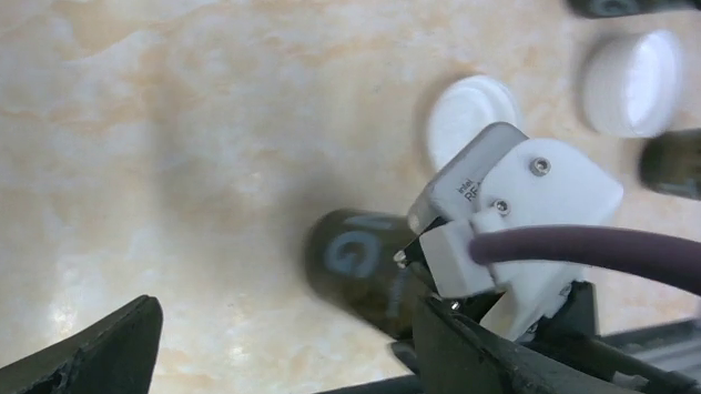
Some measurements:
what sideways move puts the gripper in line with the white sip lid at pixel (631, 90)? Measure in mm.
right: 302
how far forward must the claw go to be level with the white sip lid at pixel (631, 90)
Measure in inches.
11.4
